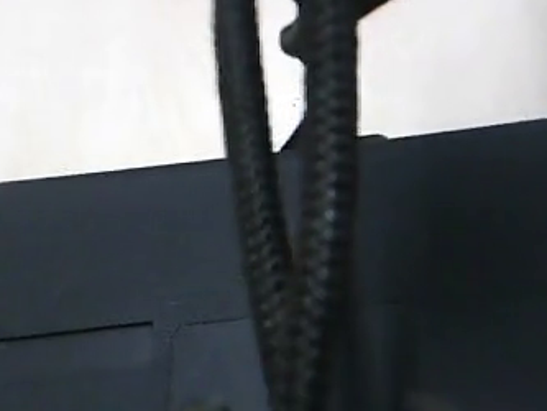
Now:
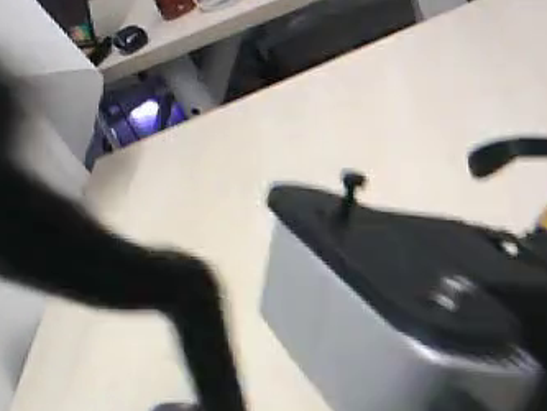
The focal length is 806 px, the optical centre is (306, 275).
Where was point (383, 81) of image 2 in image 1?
out of view
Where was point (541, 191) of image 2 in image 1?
out of view
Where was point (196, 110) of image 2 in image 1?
out of view
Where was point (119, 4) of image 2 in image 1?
out of view
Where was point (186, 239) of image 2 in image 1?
out of view
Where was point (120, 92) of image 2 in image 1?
out of view
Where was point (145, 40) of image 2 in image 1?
out of view
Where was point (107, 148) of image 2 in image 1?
out of view
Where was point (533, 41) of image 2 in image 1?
out of view
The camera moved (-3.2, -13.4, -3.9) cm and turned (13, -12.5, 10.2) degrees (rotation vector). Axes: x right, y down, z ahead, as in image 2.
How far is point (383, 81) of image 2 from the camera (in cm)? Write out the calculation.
Match in image 1: out of view, so can't triangulate
Depth ≈ 81.2 cm
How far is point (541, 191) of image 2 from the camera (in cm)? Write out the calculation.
Match in image 1: out of view, so can't triangulate
Depth ≈ 58.1 cm
